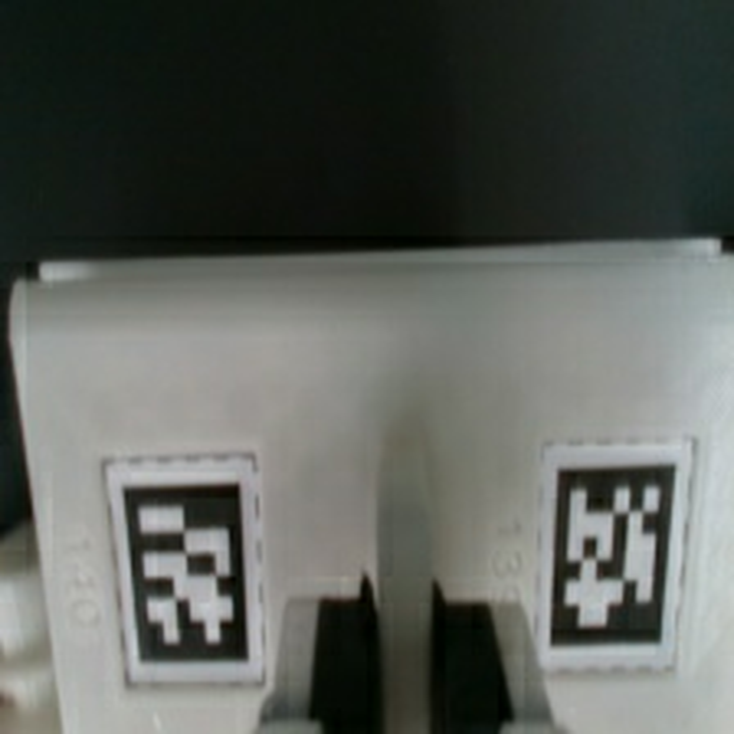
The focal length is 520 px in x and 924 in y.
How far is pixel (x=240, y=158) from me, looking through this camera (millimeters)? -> 139mm.
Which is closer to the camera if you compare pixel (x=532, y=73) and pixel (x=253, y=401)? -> Pixel (x=253, y=401).
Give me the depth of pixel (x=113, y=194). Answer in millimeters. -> 139mm.
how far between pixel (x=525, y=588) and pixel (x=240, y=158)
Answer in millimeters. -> 95mm.
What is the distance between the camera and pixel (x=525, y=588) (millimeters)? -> 90mm.
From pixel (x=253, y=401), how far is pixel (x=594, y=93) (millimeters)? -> 105mm.
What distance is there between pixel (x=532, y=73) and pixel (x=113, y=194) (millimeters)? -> 113mm.
